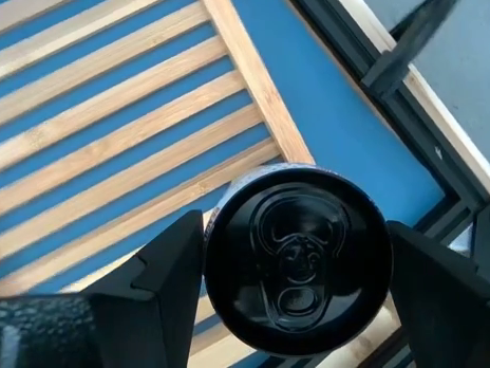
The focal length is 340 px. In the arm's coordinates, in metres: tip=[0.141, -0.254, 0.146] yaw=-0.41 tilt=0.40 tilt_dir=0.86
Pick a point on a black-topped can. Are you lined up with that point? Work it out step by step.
Black-topped can: pixel (299, 251)
Where the gripper would land: (301, 237)
Offset right in the image ≈ -0.003 m
Offset up in the image ≈ -0.003 m
Image right, in the arm's axes = (cos(yaw), sin(yaw)) = (cos(-0.41), sin(-0.41)) = (0.917, -0.399)
Image up, in the arm's axes = (-sin(yaw), cos(yaw)) = (0.399, 0.917)
Move = offset right × image right + offset up × image up = -0.003 × (0.917, -0.399) + (-0.003) × (0.399, 0.917) = (-0.004, -0.002) m
Target = tip + move = (0.141, -0.254) + (-0.004, -0.002) = (0.137, -0.256) m
Distance to move = √((-0.004)² + (-0.002)²) = 0.004 m
Lined up (within 0.02 m)? 0.004 < 0.02, so yes
